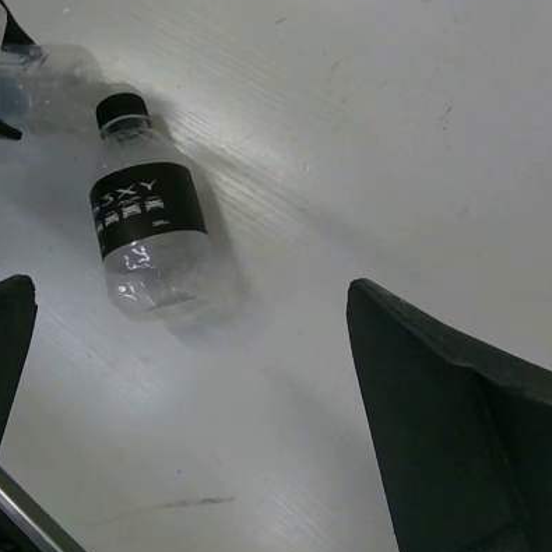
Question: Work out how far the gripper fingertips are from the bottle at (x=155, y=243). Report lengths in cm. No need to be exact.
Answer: Approximately 14 centimeters.

